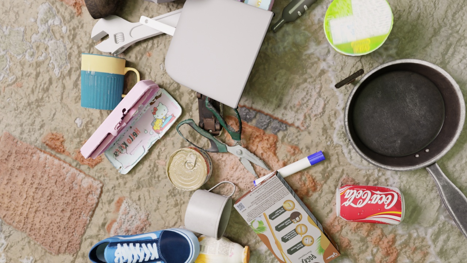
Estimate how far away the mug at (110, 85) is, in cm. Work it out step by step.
Edge pixels: (80, 80), (140, 80)
Real size: about 12.0 cm
Size in pixels = 140 - 80 = 60 px
Focal length: about 330 px
Depth = focal length * real size / size in pixels = 330 * 12.0 / 60 = 66.0 cm
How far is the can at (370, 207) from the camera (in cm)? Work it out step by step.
Edge pixels: (336, 201), (404, 206)
Real size: about 12.0 cm
Size in pixels = sqrt((404 - 336)^2 + (206 - 201)^2) = 68 px
Depth = focal length * real size / size in pixels = 330 * 12.0 / 68 = 58.2 cm
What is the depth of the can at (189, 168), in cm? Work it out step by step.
Edge pixels: (166, 168), (212, 168)
Real size: about 9.3 cm
Size in pixels = 212 - 166 = 46 px
Depth = focal length * real size / size in pixels = 330 * 9.3 / 46 = 66.7 cm
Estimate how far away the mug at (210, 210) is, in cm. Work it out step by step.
Edge pixels: (223, 181), (205, 235)
Real size: about 11.2 cm
Size in pixels = sqrt((223 - 205)^2 + (235 - 181)^2) = 57 px
Depth = focal length * real size / size in pixels = 330 * 11.2 / 57 = 64.8 cm
